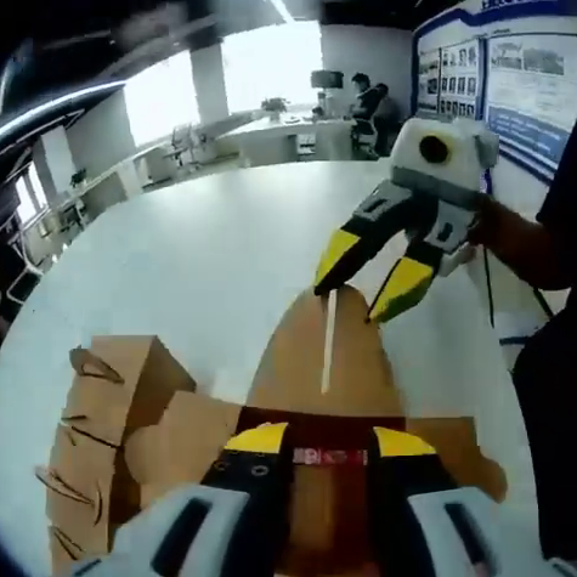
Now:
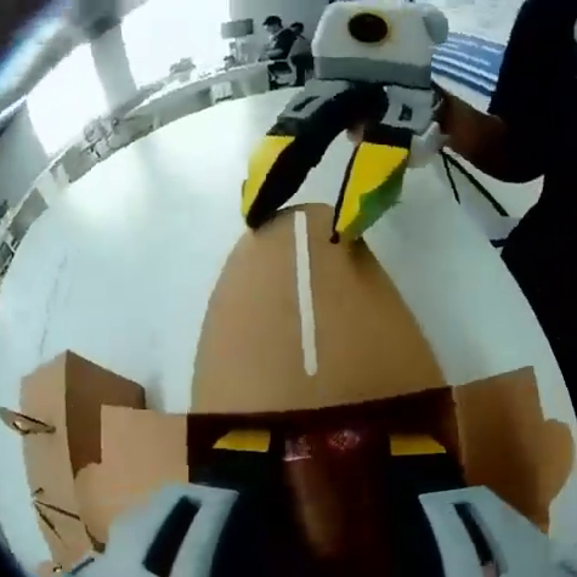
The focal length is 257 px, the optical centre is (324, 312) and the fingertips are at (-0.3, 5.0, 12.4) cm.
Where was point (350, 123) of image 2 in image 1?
[406, 227]
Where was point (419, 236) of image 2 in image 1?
[438, 327]
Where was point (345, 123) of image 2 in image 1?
[403, 225]
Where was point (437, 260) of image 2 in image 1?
[446, 350]
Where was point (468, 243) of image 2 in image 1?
[478, 340]
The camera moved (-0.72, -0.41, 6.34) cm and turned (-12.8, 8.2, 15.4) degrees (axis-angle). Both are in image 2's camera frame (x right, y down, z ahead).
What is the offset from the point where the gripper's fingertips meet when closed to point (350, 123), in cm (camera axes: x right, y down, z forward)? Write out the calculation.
Same point in image 1: (406, 227)
Lens distortion: too large to triangulate
Depth by eye ≈ 14.0 cm
Right of the camera ≈ 1.8 cm
Down from the camera ≈ -12.9 cm
From the fingertips = (right, down, depth) − fingertips = (1.8, -12.9, 14.0) − (-0.3, 5.0, 12.4) = (2.1, -17.9, 1.6) cm
Between the fingers? no
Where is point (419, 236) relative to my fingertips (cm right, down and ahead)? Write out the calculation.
Same point in image 1: (438, 327)
Lens distortion: small
Corrected for the turn = (438, 327) rotated by (12.8, -8.2, -15.4) degrees = (391, 245)
Shift in x = 391 − 419 = -28 px
Pixels from centre = 391 − 324 = 67 px
Depth = (focal length × move right − pixels from centre × move ahead) / shift = (257 × (-0.72) − 67 × 6.34) / (-28) = (-185.04 − 424.78) / (-28) = -609.82 / (-28) = 21.8 cm
Right of the camera ≈ 8.8 cm
Down from the camera ≈ -7.0 cm
From the fingertips = (right, down, depth) − fingertips = (8.8, -7.0, 21.8) − (-0.3, 5.0, 12.4) = (9.1, -12.0, 9.4) cm
Between the fingers? no
